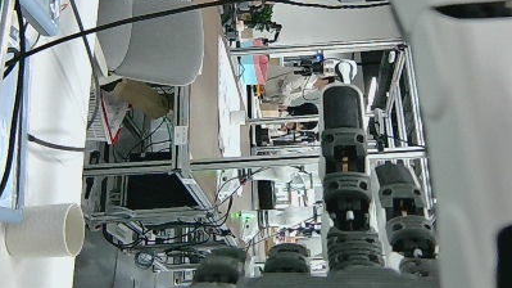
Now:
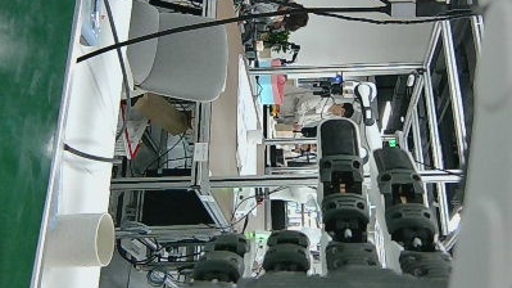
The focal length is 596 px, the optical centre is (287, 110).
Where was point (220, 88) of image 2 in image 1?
[196, 71]
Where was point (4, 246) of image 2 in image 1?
out of view
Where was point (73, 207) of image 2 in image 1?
[43, 198]
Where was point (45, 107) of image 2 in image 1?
out of view
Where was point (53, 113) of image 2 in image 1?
out of view
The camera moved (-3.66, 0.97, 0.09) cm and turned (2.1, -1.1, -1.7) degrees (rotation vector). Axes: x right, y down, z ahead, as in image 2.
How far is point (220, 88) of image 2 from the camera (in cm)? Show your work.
Match in image 1: (196, 71)
Lens distortion: small
Corrected for the turn = (196, 71) rotated by (-2.1, 1.1, 1.7) degrees = (209, 90)
Parallax in x = 209 − 220 = -11 px
Pixels from centre = 209 − 287 = -78 px
Depth = (focal length × move right − pixels from centre × move ahead) / parallax = (596 × (-3.66) − (-78) × 0.09) / (-11) = (-2181.36 − (-7.02)) / (-11) = -2174.34 / (-11) = 197.7 cm
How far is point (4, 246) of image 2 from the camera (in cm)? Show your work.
Match in image 1: out of view, so can't triangulate
Depth ≈ 28.6 cm
